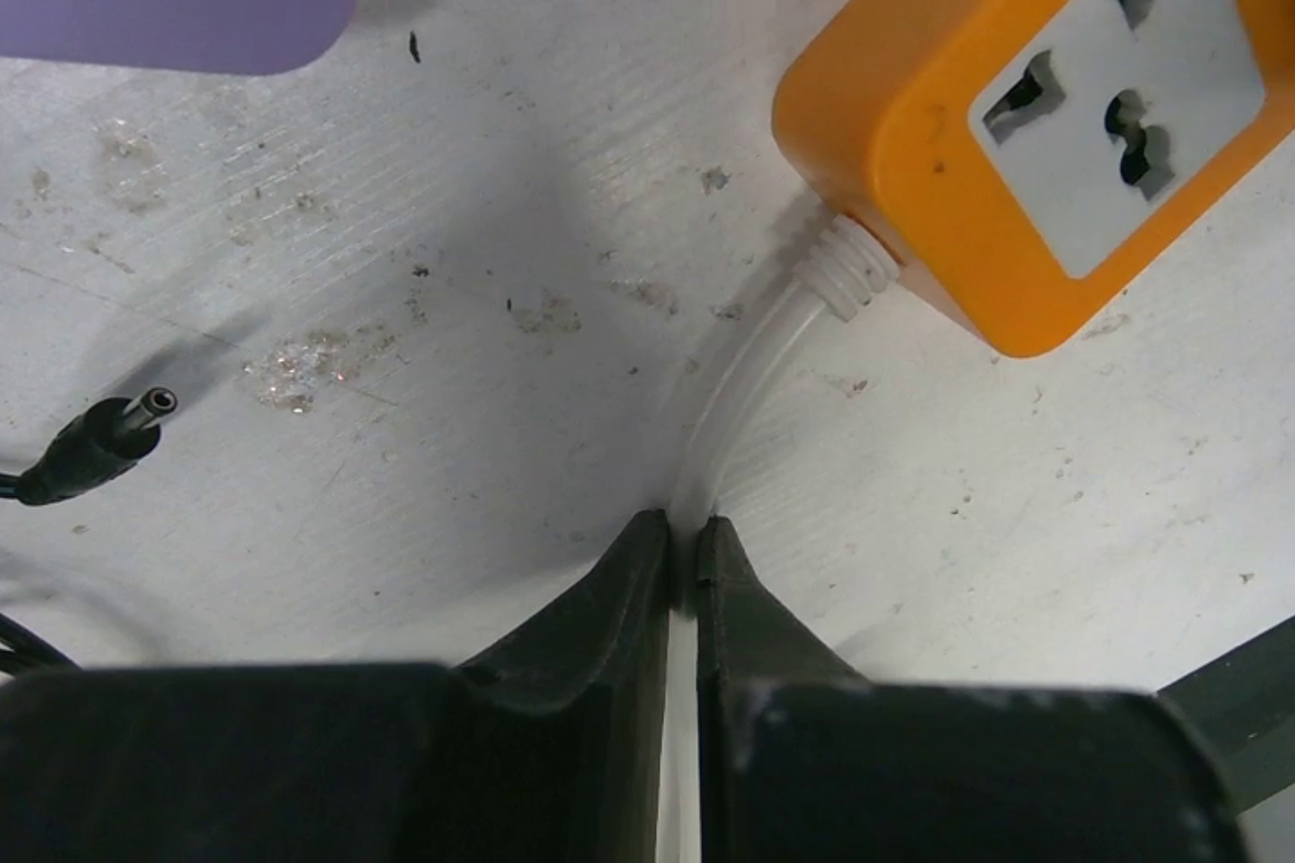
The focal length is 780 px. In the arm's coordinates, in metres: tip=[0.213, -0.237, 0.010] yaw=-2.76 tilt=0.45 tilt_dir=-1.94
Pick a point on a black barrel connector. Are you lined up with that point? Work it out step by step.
Black barrel connector: at (110, 439)
Going straight down, the gripper lands at: (681, 519)
Gap right in the image ≈ -0.076 m
Gap up in the image ≈ 0.045 m
Image right, in the arm's axes = (cos(yaw), sin(yaw)) = (cos(-2.76), sin(-2.76)) = (-0.928, -0.372)
Image up, in the arm's axes = (-sin(yaw), cos(yaw)) = (0.372, -0.928)
Move = gap right * image right + gap up * image up = -0.076 * (-0.928, -0.372) + 0.045 * (0.372, -0.928) = (0.087, -0.013) m
New position = tip + move = (0.213, -0.237) + (0.087, -0.013) = (0.300, -0.250) m
Distance to move = sqrt(0.087^2 + (-0.013)^2) = 0.088 m
Lined up (within 0.02 m)? 0.088 >= 0.02, so no
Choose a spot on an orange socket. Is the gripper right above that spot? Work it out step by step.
Orange socket: at (928, 218)
Going straight down, the gripper lands at: (681, 519)
Gap right in the image ≈ 0.024 m
Gap up in the image ≈ 0.066 m
Image right, in the arm's axes = (cos(yaw), sin(yaw)) = (cos(-2.76), sin(-2.76)) = (-0.928, -0.372)
Image up, in the arm's axes = (-sin(yaw), cos(yaw)) = (0.372, -0.928)
Move = gap right * image right + gap up * image up = 0.024 * (-0.928, -0.372) + 0.066 * (0.372, -0.928) = (0.002, -0.070) m
New position = tip + move = (0.213, -0.237) + (0.002, -0.070) = (0.215, -0.307) m
Distance to move = sqrt(0.002^2 + (-0.070)^2) = 0.070 m
Lined up (within 0.02 m)? 0.070 >= 0.02, so no
